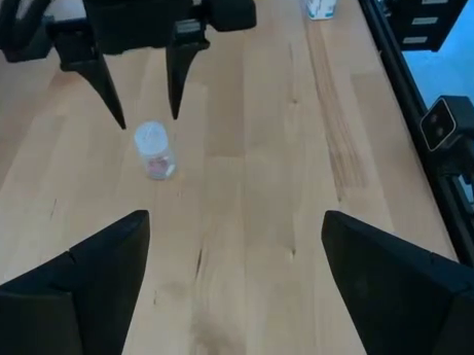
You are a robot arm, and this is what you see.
1. if the hand moves 40 cm straight ahead, does it still fall short of the bottle at (152,143)
Answer in JSON.
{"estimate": false}
2. Compared with the jaws, is the bottle at (152,143) on the left or the right? Answer in JSON.
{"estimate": "left"}
